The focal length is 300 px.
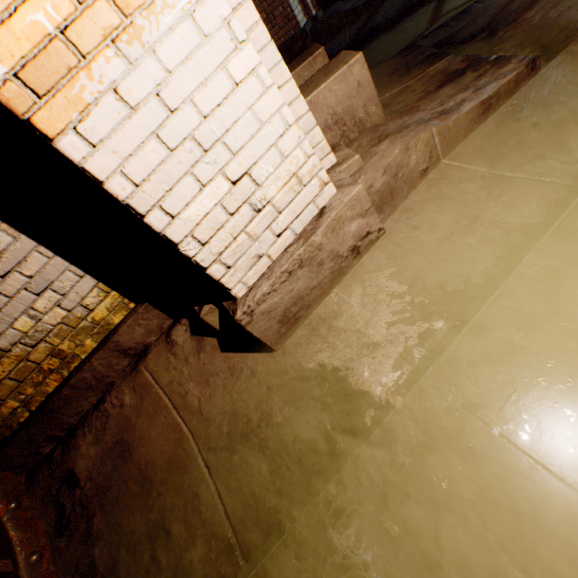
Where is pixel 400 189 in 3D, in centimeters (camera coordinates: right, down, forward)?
(70, -63, 191)

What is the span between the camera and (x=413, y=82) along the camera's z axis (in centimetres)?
254

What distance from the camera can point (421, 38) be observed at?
3.49 metres

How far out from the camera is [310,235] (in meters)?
1.67

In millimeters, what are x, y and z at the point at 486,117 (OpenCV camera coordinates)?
(1285, -1111, 1973)

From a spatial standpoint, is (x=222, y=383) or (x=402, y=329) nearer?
(x=402, y=329)

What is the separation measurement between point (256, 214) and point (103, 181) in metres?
0.67

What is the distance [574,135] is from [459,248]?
87cm

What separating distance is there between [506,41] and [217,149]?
8.55 ft

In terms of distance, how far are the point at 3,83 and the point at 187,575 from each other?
2100 millimetres

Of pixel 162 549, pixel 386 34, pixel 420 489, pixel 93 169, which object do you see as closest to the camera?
pixel 93 169

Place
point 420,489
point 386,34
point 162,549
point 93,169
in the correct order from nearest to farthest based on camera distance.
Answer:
point 93,169 < point 420,489 < point 162,549 < point 386,34

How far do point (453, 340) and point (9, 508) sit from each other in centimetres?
279

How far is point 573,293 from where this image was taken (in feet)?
4.38

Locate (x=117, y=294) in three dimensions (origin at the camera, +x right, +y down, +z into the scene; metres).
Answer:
(-1.15, 0.04, 2.03)

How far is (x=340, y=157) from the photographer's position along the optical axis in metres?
1.97

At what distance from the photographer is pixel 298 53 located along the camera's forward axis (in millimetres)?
5637

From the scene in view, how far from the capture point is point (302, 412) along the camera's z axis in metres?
1.58

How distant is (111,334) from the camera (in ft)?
6.80

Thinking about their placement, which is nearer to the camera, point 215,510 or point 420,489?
point 420,489

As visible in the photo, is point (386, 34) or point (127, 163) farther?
point (386, 34)

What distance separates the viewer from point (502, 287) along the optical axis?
59.8 inches

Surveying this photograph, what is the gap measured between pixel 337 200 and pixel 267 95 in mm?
626
